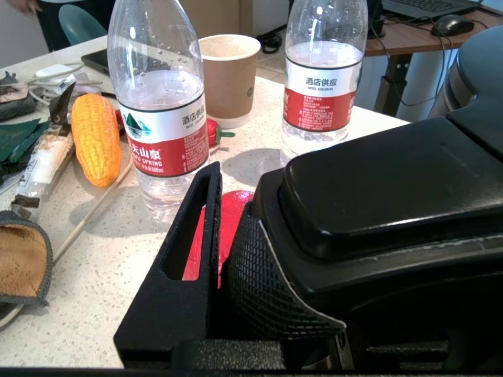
For reaching the toy corn at <96, 138>, does the paper cup at <228, 79> go up or down in the picture?
Answer: down
From the camera's view, compared with the paper cup at <228, 79>, is the toy corn at <96, 138> right or left?
Answer: left
Is a gripper opening of 0.02 m too small to fit around the toy corn at <96, 138>? Write 1 for yes and 0 for no.
Answer: 1
